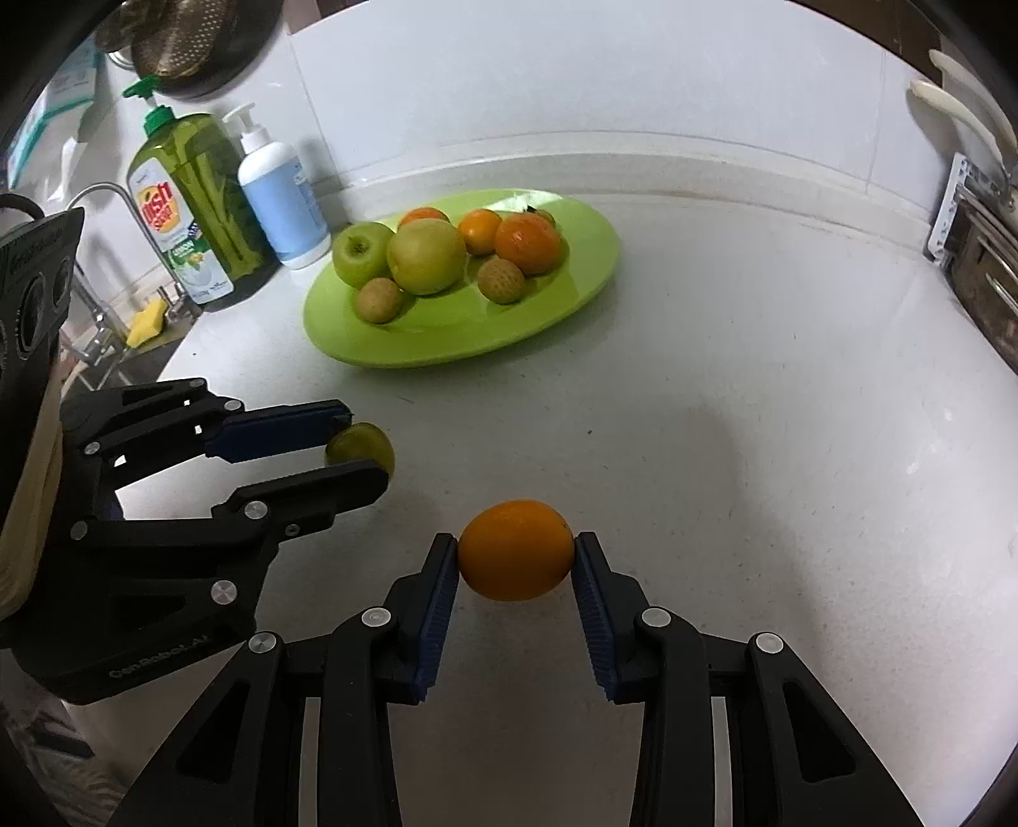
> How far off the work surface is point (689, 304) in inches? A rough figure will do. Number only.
0
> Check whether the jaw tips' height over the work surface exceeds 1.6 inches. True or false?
False.
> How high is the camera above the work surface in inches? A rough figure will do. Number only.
6
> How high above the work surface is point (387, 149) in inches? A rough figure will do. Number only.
3
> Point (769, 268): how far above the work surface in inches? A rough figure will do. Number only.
0
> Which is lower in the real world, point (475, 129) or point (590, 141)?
point (590, 141)
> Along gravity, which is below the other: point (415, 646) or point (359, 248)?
point (359, 248)
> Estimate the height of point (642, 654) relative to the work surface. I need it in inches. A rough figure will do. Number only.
2
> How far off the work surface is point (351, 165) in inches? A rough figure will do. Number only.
3
